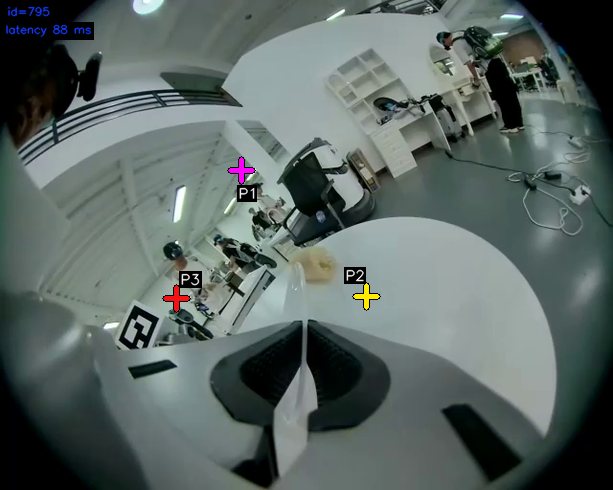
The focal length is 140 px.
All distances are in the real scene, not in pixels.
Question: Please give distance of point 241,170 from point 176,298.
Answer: ~494 cm

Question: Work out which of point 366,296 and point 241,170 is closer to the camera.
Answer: Point 366,296

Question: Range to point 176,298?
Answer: ~390 cm

